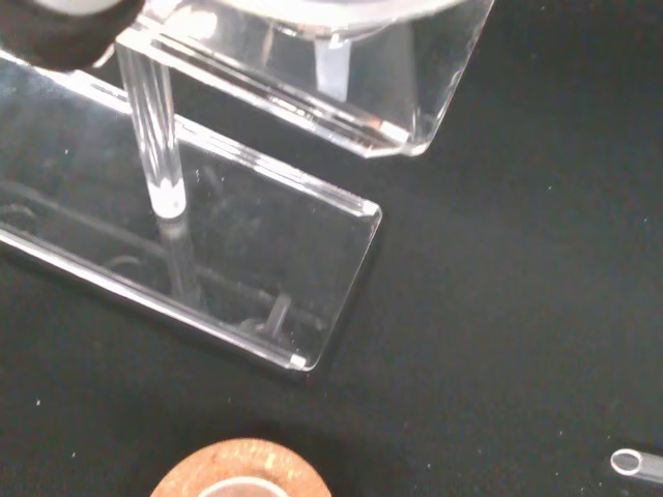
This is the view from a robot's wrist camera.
What's the distance from my viewpoint to the spot at pixel (x=516, y=154)?
=> 36.5 cm from the camera.
If you measured straight from the spot at pixel (x=516, y=154) to the spot at pixel (x=284, y=378) with a ruler, what would you get?
=> I'd say 18.6 cm.
In terms of distance from the camera, does the spot at pixel (x=399, y=326) exceed the spot at pixel (x=628, y=187)? Reply YES or NO.
=> NO
